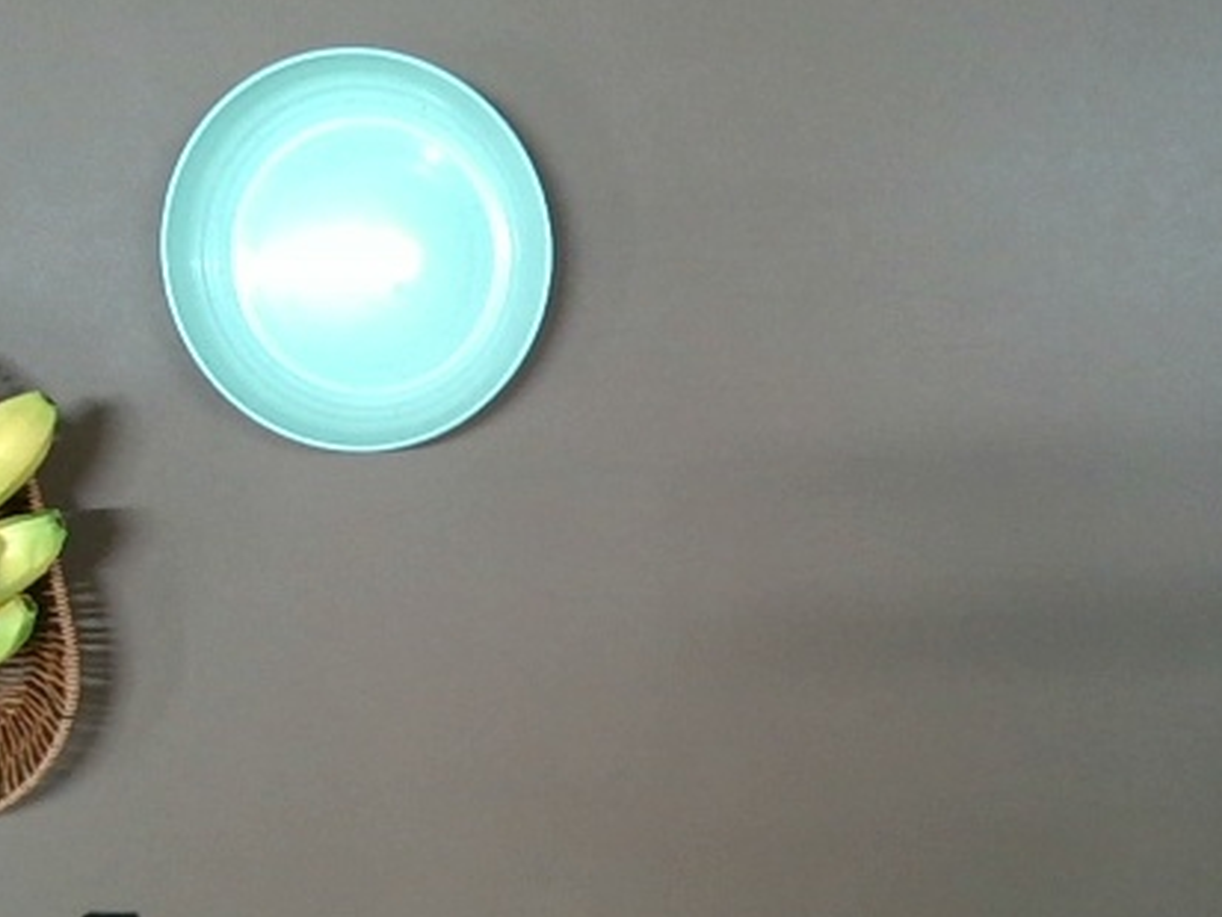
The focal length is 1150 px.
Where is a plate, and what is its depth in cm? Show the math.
Pixel: (356, 220)
Edge pixels: (356, 48), (356, 451)
Size in pixels = 451 − 48 = 403 px
Physical size ≈ 19.9 cm
Depth = focal length × physical size ÷ size in pixels = 1150 × 19.9 ÷ 403 = 56.8 cm
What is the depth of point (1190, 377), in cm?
60.1
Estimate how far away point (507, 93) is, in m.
0.58
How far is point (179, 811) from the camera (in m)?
0.66
